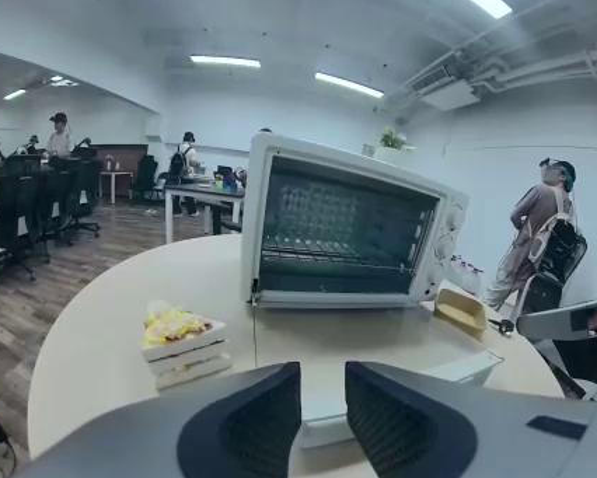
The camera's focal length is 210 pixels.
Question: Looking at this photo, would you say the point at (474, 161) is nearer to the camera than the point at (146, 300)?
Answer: No

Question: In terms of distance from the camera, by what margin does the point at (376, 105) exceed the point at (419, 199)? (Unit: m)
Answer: 3.780

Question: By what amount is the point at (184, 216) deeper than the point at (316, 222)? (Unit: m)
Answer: 3.311

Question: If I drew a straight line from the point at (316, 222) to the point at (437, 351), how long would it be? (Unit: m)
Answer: 0.418

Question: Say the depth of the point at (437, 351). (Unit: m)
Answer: 0.275

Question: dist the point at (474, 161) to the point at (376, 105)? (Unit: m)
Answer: 2.625

